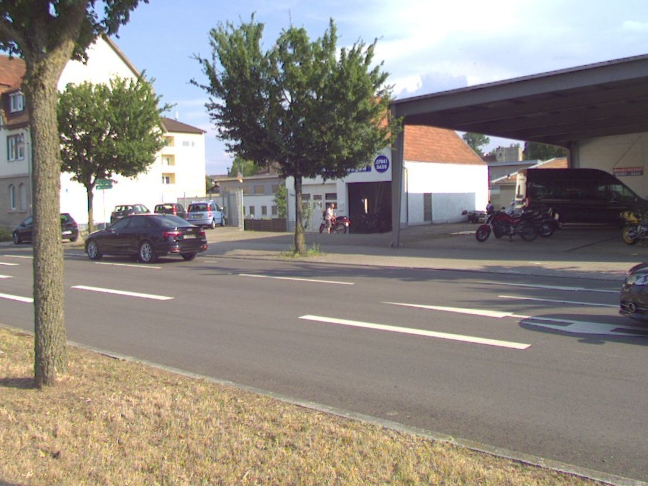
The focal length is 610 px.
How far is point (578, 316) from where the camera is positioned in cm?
857

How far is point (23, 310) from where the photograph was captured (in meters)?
9.25

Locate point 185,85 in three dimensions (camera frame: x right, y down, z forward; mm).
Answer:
(-4395, -4864, 18996)

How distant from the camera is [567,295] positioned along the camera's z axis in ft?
35.3

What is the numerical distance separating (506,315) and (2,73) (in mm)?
39148

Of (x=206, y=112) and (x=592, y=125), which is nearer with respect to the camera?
(x=206, y=112)

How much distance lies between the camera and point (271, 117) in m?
19.1

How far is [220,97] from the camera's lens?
19.4m

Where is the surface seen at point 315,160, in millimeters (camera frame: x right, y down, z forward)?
(-285, -2407, 18369)

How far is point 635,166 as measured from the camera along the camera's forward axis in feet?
114

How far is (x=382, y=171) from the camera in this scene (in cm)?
3273

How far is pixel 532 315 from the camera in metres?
8.71

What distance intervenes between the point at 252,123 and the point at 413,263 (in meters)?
6.72

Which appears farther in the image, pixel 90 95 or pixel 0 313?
pixel 90 95

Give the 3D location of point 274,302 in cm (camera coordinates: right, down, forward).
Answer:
(-83, 95, 1014)

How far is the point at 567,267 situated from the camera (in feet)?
48.6

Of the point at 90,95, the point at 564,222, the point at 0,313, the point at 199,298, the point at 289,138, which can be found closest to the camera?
the point at 0,313

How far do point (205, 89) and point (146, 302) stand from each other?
1082cm

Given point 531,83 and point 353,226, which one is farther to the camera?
point 353,226

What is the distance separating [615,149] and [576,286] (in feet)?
87.8

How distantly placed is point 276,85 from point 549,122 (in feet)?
42.8

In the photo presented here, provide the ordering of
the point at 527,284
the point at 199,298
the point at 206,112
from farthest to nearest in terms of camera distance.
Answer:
the point at 206,112, the point at 527,284, the point at 199,298

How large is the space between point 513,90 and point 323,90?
5.59m
